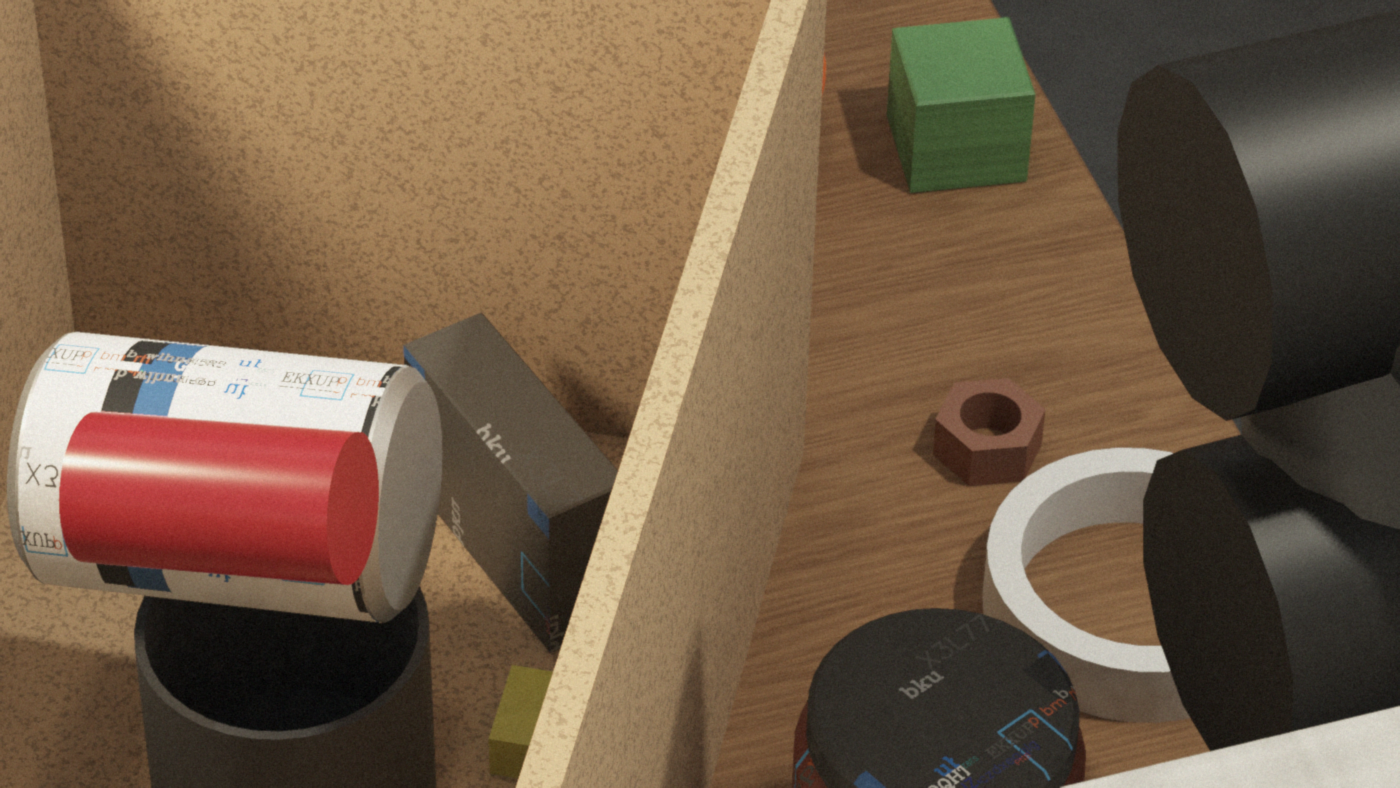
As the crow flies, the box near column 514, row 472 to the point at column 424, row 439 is 0.08 m.
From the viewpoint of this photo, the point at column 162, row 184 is 1.33 m away.
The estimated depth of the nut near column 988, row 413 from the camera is 1.37 m.
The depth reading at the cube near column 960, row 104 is 1.43 m.
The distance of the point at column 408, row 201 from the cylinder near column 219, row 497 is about 0.23 m.
